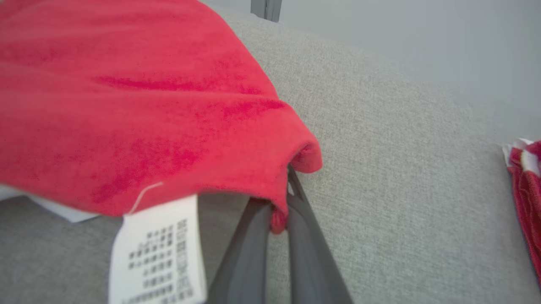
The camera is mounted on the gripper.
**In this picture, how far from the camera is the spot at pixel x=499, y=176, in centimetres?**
16.5 cm

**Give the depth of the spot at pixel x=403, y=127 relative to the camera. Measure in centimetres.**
17.7 cm

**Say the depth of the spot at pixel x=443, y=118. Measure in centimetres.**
19.5 cm

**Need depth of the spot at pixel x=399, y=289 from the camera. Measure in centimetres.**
10.8 cm

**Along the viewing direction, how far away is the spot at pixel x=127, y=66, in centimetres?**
11.7 cm

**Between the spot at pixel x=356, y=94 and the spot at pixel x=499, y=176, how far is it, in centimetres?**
13.7 cm

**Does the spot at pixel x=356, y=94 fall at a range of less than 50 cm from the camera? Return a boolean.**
true

